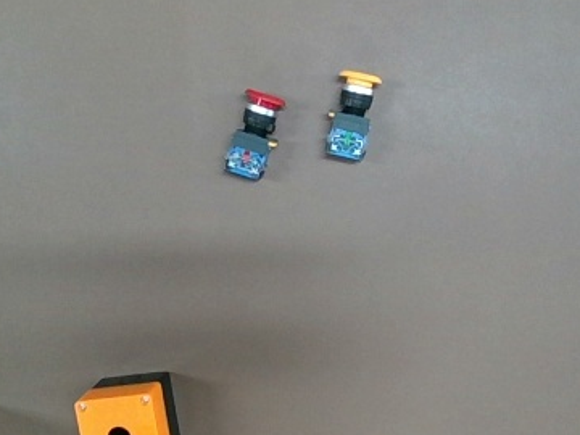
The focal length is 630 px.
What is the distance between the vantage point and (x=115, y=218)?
616 mm

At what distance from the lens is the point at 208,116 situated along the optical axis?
598mm

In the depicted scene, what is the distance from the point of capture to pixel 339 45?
0.581 metres

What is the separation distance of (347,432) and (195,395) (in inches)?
6.20

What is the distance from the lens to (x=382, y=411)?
0.614 meters

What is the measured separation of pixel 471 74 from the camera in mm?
574

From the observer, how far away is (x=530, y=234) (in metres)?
0.584

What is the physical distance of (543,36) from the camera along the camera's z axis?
0.565 meters

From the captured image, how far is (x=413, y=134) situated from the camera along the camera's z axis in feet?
1.916

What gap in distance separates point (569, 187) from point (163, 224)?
39.0cm

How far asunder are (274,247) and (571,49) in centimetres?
33.3

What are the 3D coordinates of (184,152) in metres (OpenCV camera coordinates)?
(-0.099, -0.061, 0.603)

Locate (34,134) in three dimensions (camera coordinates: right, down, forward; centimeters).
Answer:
(-24.2, -7.8, 61.4)

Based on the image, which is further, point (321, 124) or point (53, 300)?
point (53, 300)

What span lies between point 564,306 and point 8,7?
1.964 ft

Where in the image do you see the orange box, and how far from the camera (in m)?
[129,424], 0.571 m

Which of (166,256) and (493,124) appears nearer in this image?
(493,124)
